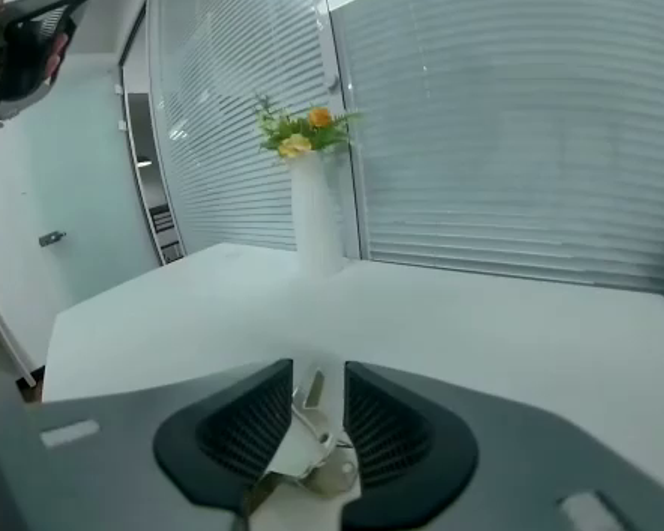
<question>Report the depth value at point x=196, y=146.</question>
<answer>73.9 cm</answer>
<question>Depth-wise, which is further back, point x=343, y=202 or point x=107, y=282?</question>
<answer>point x=107, y=282</answer>
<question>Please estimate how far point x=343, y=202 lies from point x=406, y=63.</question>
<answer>29.7 cm</answer>
